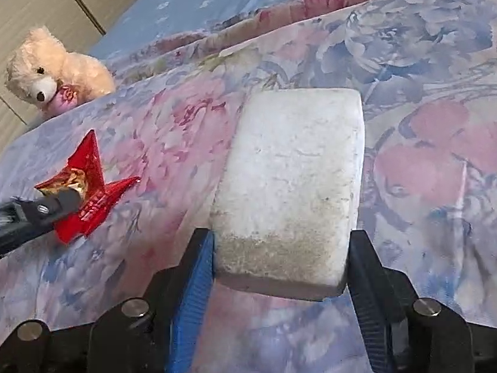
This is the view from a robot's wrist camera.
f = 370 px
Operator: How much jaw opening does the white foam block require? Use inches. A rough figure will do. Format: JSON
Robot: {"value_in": 2}
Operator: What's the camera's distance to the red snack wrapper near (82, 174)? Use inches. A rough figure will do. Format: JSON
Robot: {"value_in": 10}
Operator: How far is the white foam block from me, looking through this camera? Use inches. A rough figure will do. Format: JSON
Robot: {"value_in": 5}
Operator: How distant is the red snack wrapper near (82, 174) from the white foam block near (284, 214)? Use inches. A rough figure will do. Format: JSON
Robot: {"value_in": 9}
